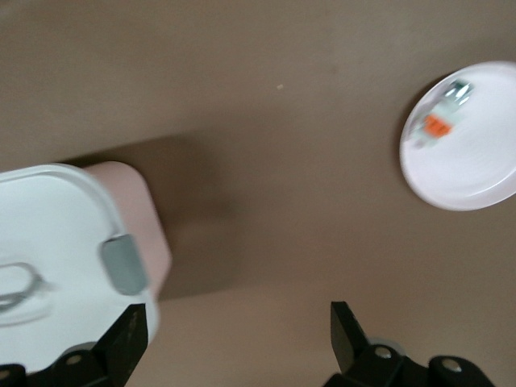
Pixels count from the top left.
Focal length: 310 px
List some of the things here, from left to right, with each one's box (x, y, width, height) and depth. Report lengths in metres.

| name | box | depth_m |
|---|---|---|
| white plate | [400, 62, 116, 148] | 0.419 |
| clear bottle with orange label | [410, 79, 63, 69] | 0.378 |

